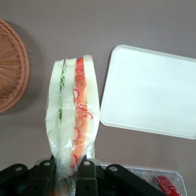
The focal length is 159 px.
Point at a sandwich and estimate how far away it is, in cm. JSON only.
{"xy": [73, 110], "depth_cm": 13.7}
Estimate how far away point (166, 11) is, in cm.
47.8
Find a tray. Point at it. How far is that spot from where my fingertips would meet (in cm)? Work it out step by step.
Where the fingertips would meet: pixel (71, 150), depth ~ 16.3 cm
Tray: pixel (160, 92), depth ~ 52.6 cm
Forward = object depth - fingertip depth = 52.6 - 16.3 = 36.3 cm
Right of the fingertips ~ 26.9 cm
Down from the fingertips ~ -7.9 cm
Distance = sqrt(forward**2 + right**2 + down**2) = sqrt(36.3**2 + 26.9**2 + (-7.9)**2) = 45.9 cm
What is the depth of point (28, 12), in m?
0.47
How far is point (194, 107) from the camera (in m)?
0.54
